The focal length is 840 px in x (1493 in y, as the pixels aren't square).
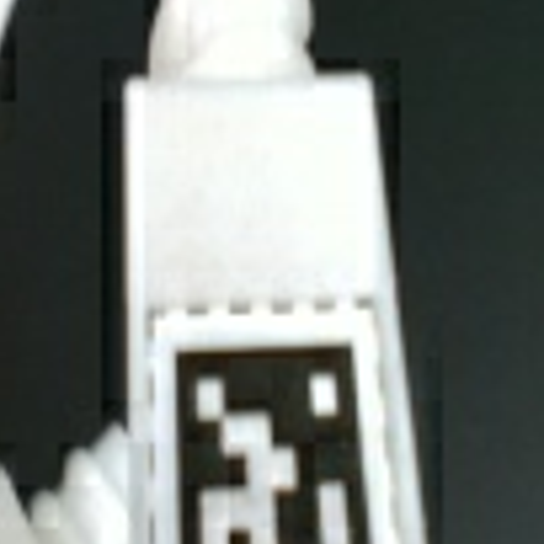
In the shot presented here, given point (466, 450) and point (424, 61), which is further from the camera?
point (424, 61)

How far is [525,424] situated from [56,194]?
0.441 ft

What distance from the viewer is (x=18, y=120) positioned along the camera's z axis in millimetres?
233

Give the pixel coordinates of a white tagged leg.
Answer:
(274,312)

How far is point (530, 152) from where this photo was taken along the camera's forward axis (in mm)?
266

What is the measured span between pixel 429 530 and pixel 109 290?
9.2 cm

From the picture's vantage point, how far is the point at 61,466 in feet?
0.68

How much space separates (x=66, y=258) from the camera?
0.22 meters

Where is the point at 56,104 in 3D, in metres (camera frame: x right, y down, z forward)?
(-0.061, -0.026, 0.237)

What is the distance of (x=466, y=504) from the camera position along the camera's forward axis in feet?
0.74

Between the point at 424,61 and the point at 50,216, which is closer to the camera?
the point at 50,216

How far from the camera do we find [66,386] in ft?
0.70

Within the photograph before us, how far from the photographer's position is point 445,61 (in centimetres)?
27.0

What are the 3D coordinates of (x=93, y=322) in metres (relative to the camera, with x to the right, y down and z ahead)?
(-0.047, 0.007, 0.219)

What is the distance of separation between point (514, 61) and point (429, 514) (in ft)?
0.32

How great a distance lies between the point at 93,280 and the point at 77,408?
2.1 cm

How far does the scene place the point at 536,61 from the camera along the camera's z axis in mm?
277
